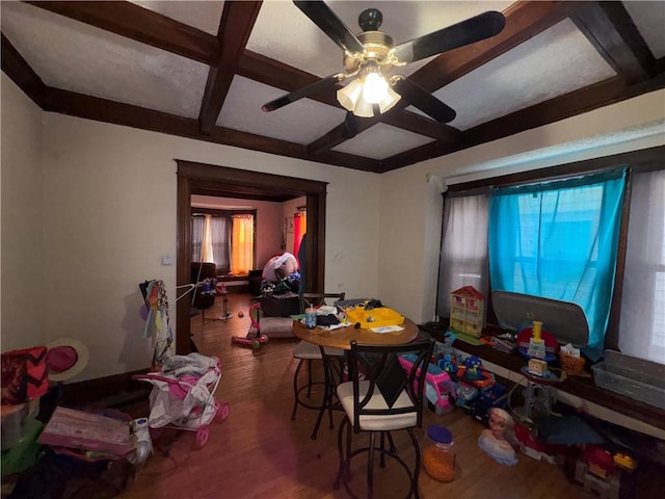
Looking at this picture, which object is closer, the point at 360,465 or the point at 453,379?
the point at 360,465

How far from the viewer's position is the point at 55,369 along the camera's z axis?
5.89 feet

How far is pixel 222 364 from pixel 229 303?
130 inches

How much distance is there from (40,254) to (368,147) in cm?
330

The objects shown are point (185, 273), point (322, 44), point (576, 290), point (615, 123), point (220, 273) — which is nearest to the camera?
point (322, 44)

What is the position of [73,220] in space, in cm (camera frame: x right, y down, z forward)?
(-222, -24, 222)

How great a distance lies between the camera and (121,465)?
66.2 inches

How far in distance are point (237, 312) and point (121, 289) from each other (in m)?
2.96

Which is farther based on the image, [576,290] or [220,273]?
[220,273]

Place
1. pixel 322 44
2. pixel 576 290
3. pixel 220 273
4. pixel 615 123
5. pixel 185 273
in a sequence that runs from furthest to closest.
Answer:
pixel 220 273 → pixel 185 273 → pixel 576 290 → pixel 615 123 → pixel 322 44

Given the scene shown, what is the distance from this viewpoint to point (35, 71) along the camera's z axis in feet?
6.00

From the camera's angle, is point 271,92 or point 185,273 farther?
point 185,273

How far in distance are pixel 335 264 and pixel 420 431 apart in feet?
7.13

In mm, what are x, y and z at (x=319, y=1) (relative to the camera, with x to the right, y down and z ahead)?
(-44, -840, 881)

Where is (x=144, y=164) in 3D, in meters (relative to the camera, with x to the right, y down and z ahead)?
(-1.80, -0.81, 2.49)

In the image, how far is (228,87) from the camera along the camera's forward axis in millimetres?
1858

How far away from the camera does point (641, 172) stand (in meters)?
1.88

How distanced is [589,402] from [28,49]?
4.43 meters

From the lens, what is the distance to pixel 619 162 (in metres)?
1.98

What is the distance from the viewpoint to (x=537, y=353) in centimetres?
205

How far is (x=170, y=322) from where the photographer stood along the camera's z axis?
2674 mm

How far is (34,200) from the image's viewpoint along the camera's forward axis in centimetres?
199

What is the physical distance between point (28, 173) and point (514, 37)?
3.22m
